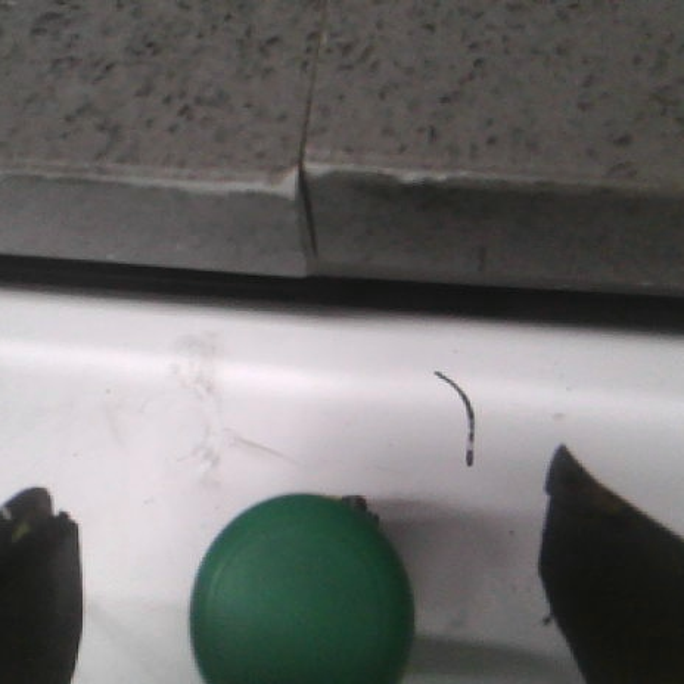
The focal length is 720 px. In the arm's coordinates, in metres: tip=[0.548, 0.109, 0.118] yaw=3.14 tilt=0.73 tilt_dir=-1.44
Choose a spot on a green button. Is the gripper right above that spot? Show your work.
Green button: at (302, 600)
Where the gripper would land: (315, 541)
Offset right in the picture ≈ -0.003 m
Offset up in the picture ≈ -0.010 m
Picture right, in the arm's axes = (cos(yaw), sin(yaw)) = (cos(3.14), sin(3.14)) = (-1.000, 0.002)
Picture up, in the arm's axes = (-sin(yaw), cos(yaw)) = (-0.002, -1.000)
Move = offset right × picture right + offset up × picture up = -0.003 × (-1.000, 0.002) + (-0.010) × (-0.002, -1.000) = (0.003, 0.010) m
New position = tip + move = (0.548, 0.109) + (0.003, 0.010) = (0.551, 0.119) m
Length of the move = √(0.003² + 0.010²) = 0.010 m
Lined up (within 0.02 m)? 0.010 < 0.02, so yes
